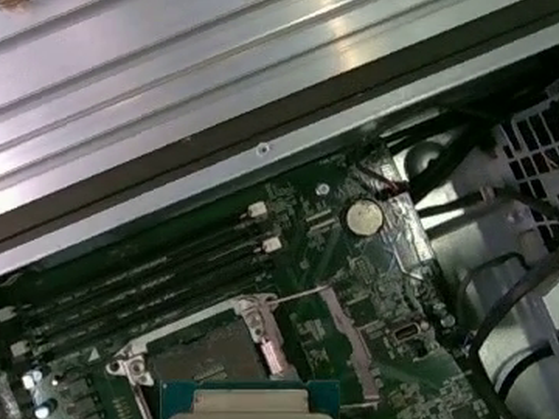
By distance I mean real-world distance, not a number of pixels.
pixel (499, 374) / pixel (530, 171) distance = 11.8 centimeters.
pixel (381, 340) depth (from camera) = 35.0 centimeters.
camera depth of pixel (123, 123) = 36.9 centimeters.
pixel (118, 11) z-depth = 37.5 centimeters.
which farther pixel (506, 6) vs pixel (499, 374) = Pixel (499, 374).
range to pixel (530, 171) = 35.3 centimeters.
depth at pixel (519, 353) = 36.9 centimeters.
